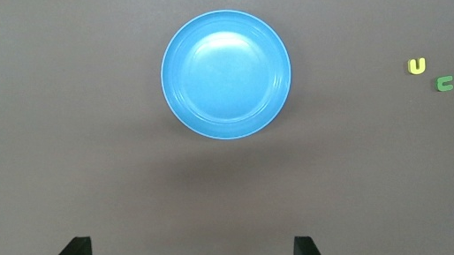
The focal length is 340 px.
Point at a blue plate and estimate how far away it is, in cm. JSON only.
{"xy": [225, 64], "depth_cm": 53.6}
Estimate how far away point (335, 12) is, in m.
0.523
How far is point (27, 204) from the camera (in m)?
0.594
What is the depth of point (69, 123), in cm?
56.3
